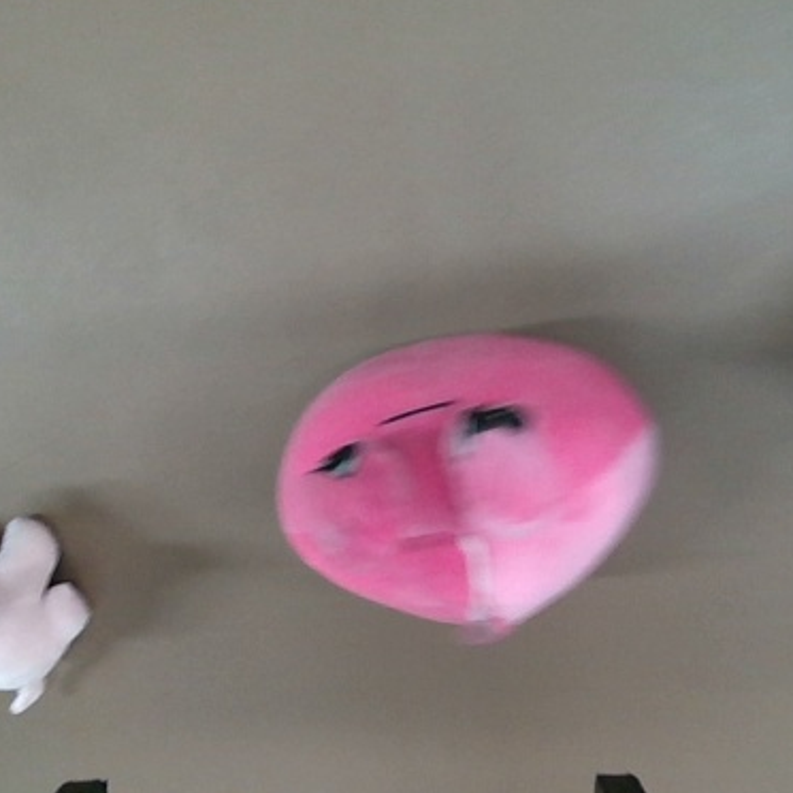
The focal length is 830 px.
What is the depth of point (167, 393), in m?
0.539
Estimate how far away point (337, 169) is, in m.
0.465
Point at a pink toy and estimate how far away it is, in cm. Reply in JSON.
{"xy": [467, 472], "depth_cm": 31.5}
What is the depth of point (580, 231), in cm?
44.2
